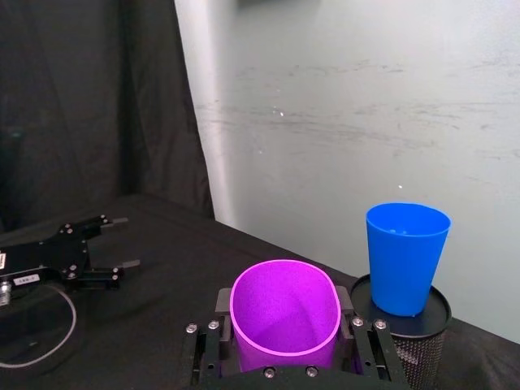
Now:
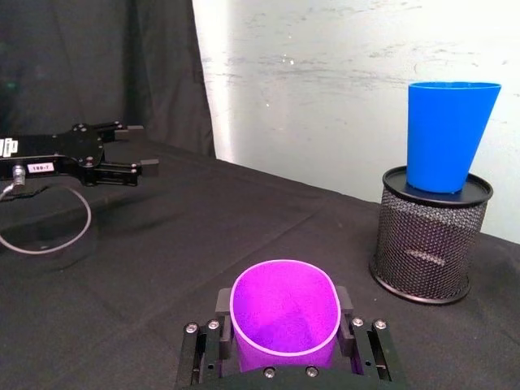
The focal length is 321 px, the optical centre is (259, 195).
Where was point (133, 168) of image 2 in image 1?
[115, 274]
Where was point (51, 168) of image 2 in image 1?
[37, 278]
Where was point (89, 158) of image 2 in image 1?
[73, 268]
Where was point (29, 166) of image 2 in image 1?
[15, 280]
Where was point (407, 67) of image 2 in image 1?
[391, 125]
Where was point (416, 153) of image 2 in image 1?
[378, 278]
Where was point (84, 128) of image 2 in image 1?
[70, 229]
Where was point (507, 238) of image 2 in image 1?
[500, 293]
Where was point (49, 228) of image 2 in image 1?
[40, 317]
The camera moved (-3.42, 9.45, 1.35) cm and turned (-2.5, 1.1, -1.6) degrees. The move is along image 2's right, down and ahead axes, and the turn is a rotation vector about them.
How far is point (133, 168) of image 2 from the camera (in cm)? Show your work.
Same point in image 1: (115, 274)
Lens distortion: small
Without the rotation = (115, 274) rotated by (2.5, -1.1, 1.6) degrees = (107, 256)
Shift in y = 256 - 168 = 88 px
Pixels from centre = 256 - 195 = 61 px
Depth = (focal length × move down - pixels from centre × move ahead) / shift = (321 × 9.45 - 61 × 1.35) / 88 = (3033.45 - 82.35) / 88 = 2951.1 / 88 = 33.5 cm
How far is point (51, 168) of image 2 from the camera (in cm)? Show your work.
Same point in image 1: (37, 278)
Lens distortion: small
Without the rotation = (37, 278) rotated by (2.5, -1.1, 1.6) degrees = (28, 258)
Shift in y = 258 - 168 = 90 px
Pixels from centre = 258 - 195 = 63 px
Depth = (focal length × move down - pixels from centre × move ahead) / shift = (321 × 9.45 - 63 × 1.35) / 90 = (3033.45 - 85.05) / 90 = 2948.4 / 90 = 32.8 cm
